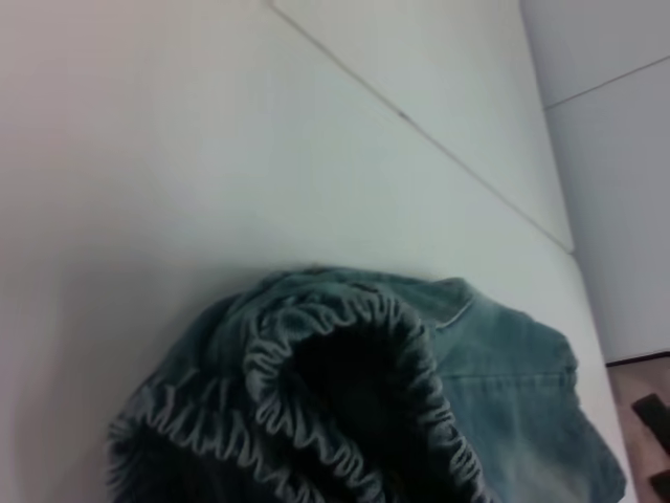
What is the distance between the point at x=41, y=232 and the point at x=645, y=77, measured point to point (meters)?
0.897 meters
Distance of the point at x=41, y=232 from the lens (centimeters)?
21.4 centimeters
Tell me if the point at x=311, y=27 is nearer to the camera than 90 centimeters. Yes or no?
yes
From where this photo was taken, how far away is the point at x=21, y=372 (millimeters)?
194 millimeters
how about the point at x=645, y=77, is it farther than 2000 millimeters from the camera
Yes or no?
no
